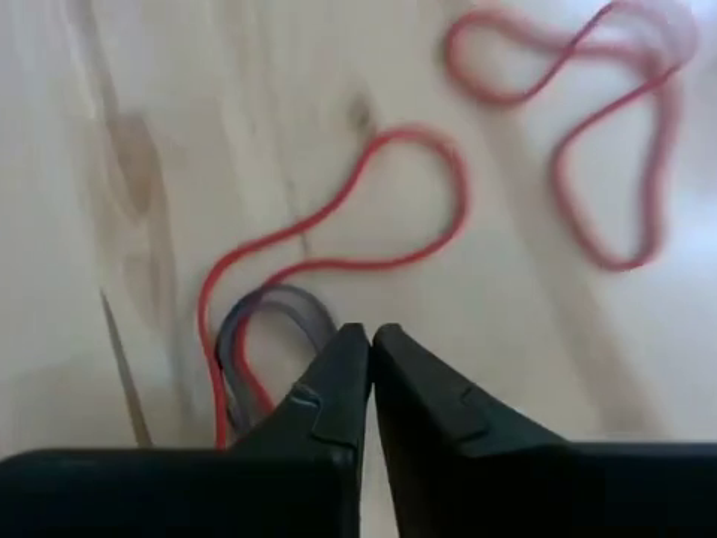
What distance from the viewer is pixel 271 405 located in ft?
0.416

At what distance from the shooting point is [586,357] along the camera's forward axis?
14.3 cm

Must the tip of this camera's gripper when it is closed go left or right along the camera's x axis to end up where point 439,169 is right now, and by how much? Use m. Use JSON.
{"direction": "right", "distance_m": 0.020}

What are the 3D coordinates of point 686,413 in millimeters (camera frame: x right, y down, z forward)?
(95, 42, 145)

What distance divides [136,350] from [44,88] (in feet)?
0.261

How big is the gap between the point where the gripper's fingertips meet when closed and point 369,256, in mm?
36

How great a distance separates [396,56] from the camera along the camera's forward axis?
0.497 ft

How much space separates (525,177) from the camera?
151 mm

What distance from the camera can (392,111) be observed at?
14.8cm

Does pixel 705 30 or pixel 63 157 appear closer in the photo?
pixel 63 157

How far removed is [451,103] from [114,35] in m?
0.103

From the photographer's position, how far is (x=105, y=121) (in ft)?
0.437

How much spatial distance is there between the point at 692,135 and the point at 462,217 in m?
0.086

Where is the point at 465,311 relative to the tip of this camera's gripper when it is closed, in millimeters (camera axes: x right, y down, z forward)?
(26, -5, 30)

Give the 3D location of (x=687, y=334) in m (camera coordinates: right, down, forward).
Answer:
(0.098, 0.019, 0.150)

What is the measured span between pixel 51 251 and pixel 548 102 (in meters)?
0.154

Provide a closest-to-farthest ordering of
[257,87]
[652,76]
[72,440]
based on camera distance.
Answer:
[72,440] < [257,87] < [652,76]

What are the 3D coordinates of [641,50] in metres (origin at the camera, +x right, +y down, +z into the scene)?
(0.095, -0.073, 0.166)

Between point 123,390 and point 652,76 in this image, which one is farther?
point 652,76

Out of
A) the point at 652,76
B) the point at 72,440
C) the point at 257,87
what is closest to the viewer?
the point at 72,440

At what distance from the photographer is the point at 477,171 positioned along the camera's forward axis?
0.148m

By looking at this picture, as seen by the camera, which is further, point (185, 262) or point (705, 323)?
point (705, 323)

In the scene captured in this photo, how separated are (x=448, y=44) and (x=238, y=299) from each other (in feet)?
0.340

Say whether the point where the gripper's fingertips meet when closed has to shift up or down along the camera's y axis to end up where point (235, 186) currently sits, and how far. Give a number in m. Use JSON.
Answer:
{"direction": "up", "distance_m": 0.041}

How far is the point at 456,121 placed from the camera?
0.150m

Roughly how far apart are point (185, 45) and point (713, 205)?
0.172 meters

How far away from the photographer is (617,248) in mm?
151
